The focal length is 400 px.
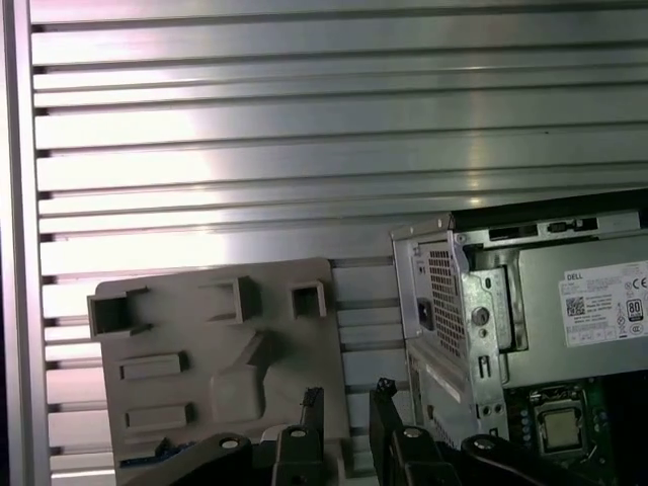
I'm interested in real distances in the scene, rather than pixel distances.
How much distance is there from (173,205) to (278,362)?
17.7 centimetres

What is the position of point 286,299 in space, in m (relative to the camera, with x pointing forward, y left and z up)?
(0.370, 0.034, -0.047)

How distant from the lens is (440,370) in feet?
0.90

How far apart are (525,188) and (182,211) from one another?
32.8 centimetres

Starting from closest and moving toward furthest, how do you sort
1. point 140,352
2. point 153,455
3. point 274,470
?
point 274,470
point 153,455
point 140,352

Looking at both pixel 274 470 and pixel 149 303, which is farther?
pixel 149 303

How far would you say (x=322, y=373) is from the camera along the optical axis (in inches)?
14.58

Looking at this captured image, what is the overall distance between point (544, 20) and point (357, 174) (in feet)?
0.78

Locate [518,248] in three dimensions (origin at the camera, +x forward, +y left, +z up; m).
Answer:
(0.220, -0.108, 0.000)

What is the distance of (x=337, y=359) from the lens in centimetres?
37.1

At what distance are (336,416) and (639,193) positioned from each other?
0.29 meters

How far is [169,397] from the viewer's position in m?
0.36

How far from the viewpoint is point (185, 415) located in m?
0.35

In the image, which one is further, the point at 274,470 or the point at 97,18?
the point at 97,18

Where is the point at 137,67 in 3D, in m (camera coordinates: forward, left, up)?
(0.377, 0.176, 0.172)

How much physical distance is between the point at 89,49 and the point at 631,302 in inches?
18.83

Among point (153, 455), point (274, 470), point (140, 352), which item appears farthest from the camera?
point (140, 352)

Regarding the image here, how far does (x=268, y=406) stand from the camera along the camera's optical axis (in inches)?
14.47

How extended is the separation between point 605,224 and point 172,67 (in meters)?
0.37

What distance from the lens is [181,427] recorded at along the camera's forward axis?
365 mm

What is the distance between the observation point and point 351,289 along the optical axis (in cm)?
37.8

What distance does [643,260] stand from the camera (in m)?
0.23

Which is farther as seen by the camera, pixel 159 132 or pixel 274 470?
pixel 159 132
